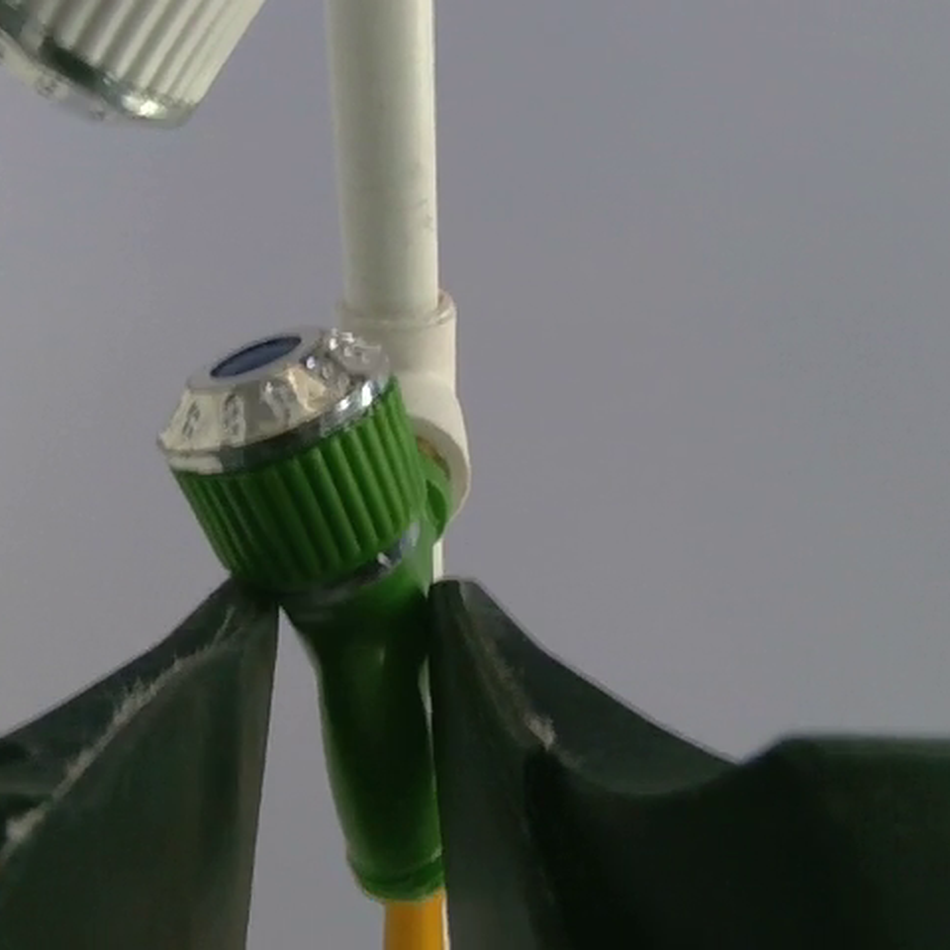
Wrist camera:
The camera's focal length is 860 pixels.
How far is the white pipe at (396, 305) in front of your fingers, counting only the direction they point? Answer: 92 millimetres
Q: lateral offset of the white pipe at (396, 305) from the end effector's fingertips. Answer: Right 11 millimetres
